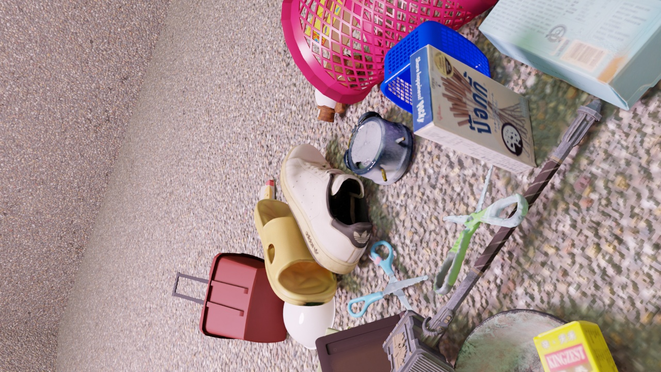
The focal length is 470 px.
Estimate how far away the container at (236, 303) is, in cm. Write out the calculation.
Edge pixels: (172, 295), (276, 295)
Actual size across the line of sight: about 17.9 cm
Size in pixels = 276 - 172 = 104 px
Depth = focal length * actual size / size in pixels = 470 * 17.9 / 104 = 80.9 cm
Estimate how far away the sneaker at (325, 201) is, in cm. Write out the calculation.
Edge pixels: (296, 145), (353, 269)
Actual size across the line of sight: about 19.7 cm
Size in pixels = sqrt((353 - 296)^2 + (269 - 145)^2) = 136 px
Depth = focal length * actual size / size in pixels = 470 * 19.7 / 136 = 68.1 cm
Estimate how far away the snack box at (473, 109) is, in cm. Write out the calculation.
Edge pixels: (411, 82), (534, 151)
Actual size across the line of sight: about 13.4 cm
Size in pixels = sqrt((534 - 411)^2 + (151 - 82)^2) = 141 px
Depth = focal length * actual size / size in pixels = 470 * 13.4 / 141 = 44.7 cm
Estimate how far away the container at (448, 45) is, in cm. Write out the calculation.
Edge pixels: (380, 89), (475, 45)
Actual size across the line of sight: about 11.9 cm
Size in pixels = sqrt((475 - 380)^2 + (89 - 45)^2) = 105 px
Depth = focal length * actual size / size in pixels = 470 * 11.9 / 105 = 53.3 cm
